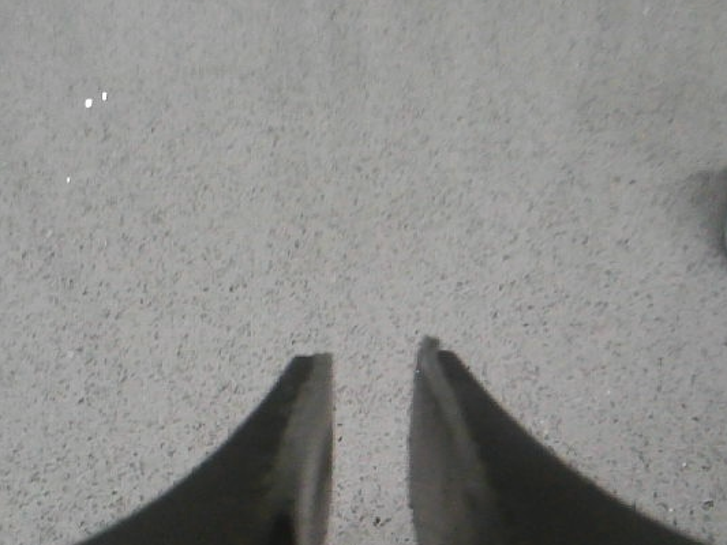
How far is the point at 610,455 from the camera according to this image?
0.973ft

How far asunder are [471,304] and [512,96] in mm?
176

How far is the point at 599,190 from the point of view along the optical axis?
15.44 inches

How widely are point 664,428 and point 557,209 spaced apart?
13.6cm

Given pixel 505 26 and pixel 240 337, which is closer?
pixel 240 337

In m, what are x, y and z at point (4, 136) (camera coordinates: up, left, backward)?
(0.091, 0.239, -0.448)

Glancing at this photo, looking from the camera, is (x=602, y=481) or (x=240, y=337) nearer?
(x=602, y=481)

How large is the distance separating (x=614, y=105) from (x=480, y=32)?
12.0 cm

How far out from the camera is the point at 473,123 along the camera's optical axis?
1.425 feet

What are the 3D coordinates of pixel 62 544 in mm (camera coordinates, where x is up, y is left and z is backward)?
(-112, 125, -286)

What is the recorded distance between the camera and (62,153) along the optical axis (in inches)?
17.15

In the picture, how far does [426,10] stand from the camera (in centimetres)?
51.7

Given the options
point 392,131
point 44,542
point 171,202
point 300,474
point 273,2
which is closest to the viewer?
point 300,474

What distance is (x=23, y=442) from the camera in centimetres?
31.5

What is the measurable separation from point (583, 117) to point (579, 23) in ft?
0.357

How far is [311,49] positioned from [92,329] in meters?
0.262

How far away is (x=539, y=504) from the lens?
0.071 meters

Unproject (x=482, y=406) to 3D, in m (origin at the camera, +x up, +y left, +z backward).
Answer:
(-0.019, -0.017, -0.095)

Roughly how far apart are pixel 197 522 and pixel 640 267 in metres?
0.333

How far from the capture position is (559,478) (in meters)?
0.077

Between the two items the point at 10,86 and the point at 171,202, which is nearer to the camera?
the point at 171,202

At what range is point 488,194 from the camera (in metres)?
0.395

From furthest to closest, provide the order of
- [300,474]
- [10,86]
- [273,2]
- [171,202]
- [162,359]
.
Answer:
1. [273,2]
2. [10,86]
3. [171,202]
4. [162,359]
5. [300,474]
